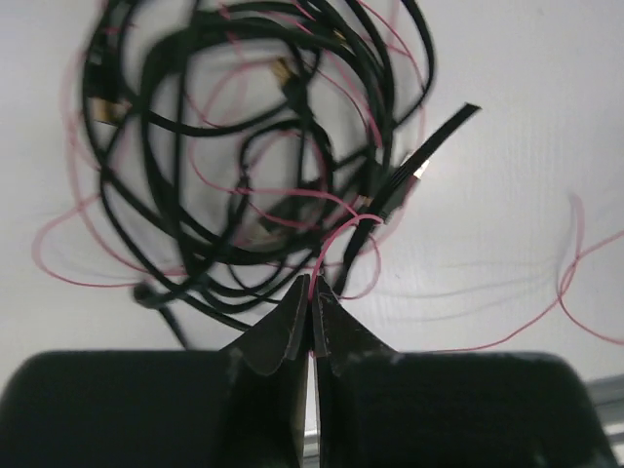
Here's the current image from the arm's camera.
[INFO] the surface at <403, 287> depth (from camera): 257 mm
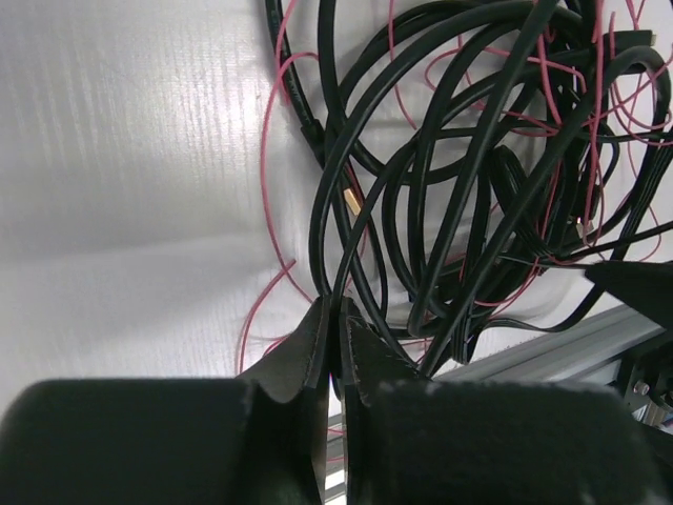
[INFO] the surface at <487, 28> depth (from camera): 155 mm
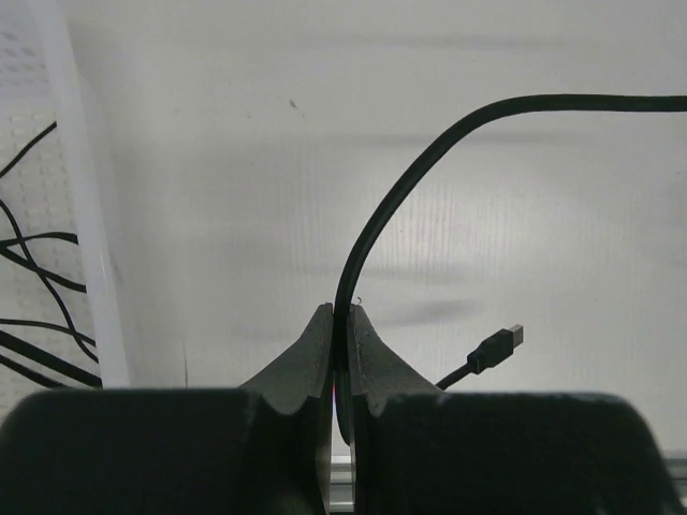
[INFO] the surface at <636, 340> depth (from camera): 323 mm
